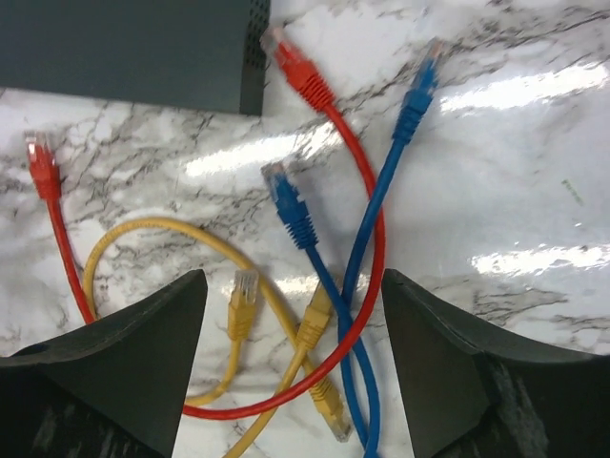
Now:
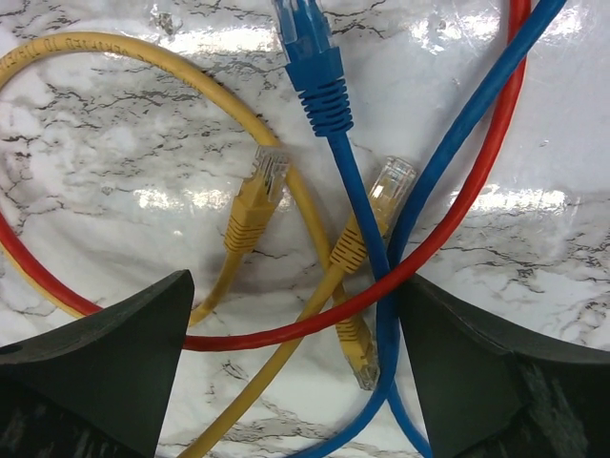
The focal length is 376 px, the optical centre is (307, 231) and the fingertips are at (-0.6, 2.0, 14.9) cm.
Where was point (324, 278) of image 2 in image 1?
[295, 355]
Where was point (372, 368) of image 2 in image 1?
[344, 424]
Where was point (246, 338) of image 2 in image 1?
[248, 408]
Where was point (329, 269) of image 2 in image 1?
[297, 348]
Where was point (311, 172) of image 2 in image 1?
[272, 283]
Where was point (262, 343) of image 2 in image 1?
[258, 410]
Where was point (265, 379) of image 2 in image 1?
[257, 429]
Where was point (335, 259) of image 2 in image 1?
[299, 340]
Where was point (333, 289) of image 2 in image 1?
[300, 362]
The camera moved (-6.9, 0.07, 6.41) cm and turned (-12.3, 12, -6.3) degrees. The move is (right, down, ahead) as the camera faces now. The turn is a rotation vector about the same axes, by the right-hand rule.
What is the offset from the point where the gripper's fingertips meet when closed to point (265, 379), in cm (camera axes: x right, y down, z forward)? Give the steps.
Same point in image 1: (257, 429)
Lens distortion: small
Without the rotation = (257, 429) rotated by (12.3, -12, 6.3) degrees = (164, 332)
Shift in x = 164 - 265 = -101 px
Pixels from centre = 164 - 307 = -143 px
Depth = (focal length × move right - pixels from centre × move ahead) / shift = (376 × (-6.9) - (-143) × 6.41) / (-101) = (-2594.4 - (-916.63)) / (-101) = -1677.77 / (-101) = 16.6 cm
Right of the camera = (x - centre x) × depth / focal length = (265 - 307) × 16.6 / 376 = -1.9 cm
Down from the camera = (y - centre y) × depth / focal length = (379 - 231) × 16.6 / 376 = 6.5 cm
Offset = (right, down, depth) - fingertips = (-1.9, 6.5, 16.6) - (-0.6, 2.0, 14.9) = (-1.3, 4.5, 1.7) cm
If I closed now, would that point be between the fingertips? no
